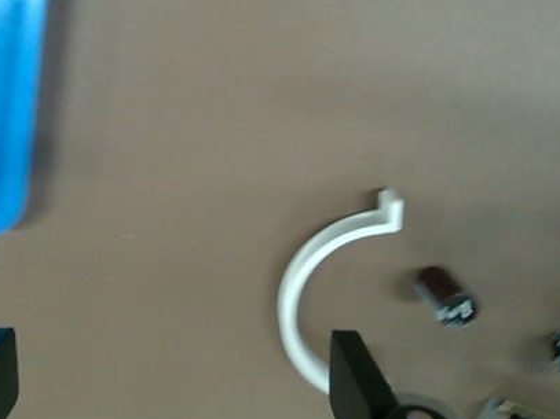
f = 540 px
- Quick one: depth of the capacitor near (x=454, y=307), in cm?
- It's about 39 cm away.
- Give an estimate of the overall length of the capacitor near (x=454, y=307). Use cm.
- Estimated 5 cm.
